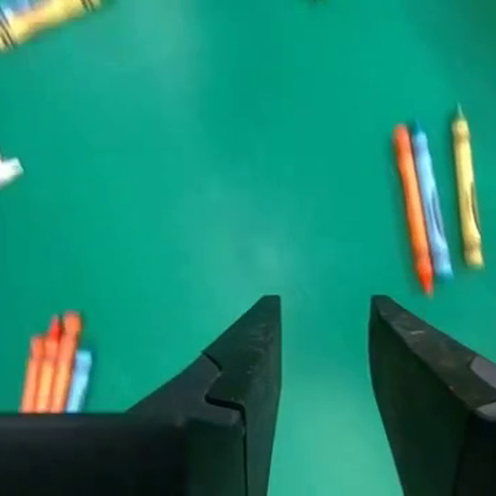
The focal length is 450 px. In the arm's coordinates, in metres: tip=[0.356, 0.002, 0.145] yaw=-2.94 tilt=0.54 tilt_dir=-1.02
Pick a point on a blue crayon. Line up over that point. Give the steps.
Blue crayon: at (438, 245)
Going straight down, the gripper lands at: (363, 315)
Error right in the picture ≈ 0.041 m
Error up in the picture ≈ 0.037 m
Picture right, in the arm's axes = (cos(yaw), sin(yaw)) = (cos(-2.94), sin(-2.94)) = (-0.980, -0.200)
Picture up, in the arm's axes = (-sin(yaw), cos(yaw)) = (0.200, -0.980)
Move = error right × picture right + error up × picture up = 0.041 × (-0.980, -0.200) + 0.037 × (0.200, -0.980) = (-0.033, -0.044) m
Target = tip + move = (0.356, 0.002) + (-0.033, -0.044) = (0.323, -0.042) m
Distance to move = √((-0.033)² + (-0.044)²) = 0.055 m
Lined up before the move (within 0.02 m)? 0.055 ≥ 0.02, so no
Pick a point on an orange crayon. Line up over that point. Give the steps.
Orange crayon: at (401, 132)
Going straight down, the gripper lands at: (363, 315)
Error right in the picture ≈ 0.024 m
Error up in the picture ≈ 0.101 m
Picture right, in the arm's axes = (cos(yaw), sin(yaw)) = (cos(-2.94), sin(-2.94)) = (-0.980, -0.200)
Picture up, in the arm's axes = (-sin(yaw), cos(yaw)) = (0.200, -0.980)
Move = error right × picture right + error up × picture up = 0.024 × (-0.980, -0.200) + 0.101 × (0.200, -0.980) = (-0.003, -0.104) m
Target = tip + move = (0.356, 0.002) + (-0.003, -0.104) = (0.353, -0.102) m
Distance to move = √((-0.003)² + (-0.104)²) = 0.104 m
Lined up before the move (within 0.02 m)? 0.104 ≥ 0.02, so no
